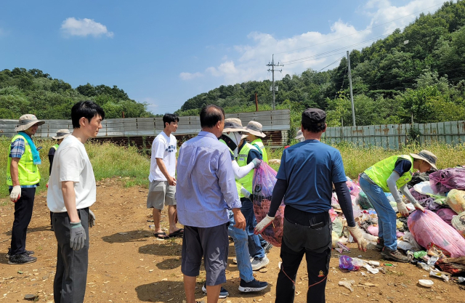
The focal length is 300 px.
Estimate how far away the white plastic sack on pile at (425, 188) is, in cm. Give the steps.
Opposite edges: (413, 186), (435, 194)
Actual size: about 40.9 cm
Size in pixels = sqrt((435 - 413)^2 + (194 - 186)^2) = 23 px
Distance = focal length * actual size / size in pixels = 300 * 40.9 / 23 = 533.5 cm
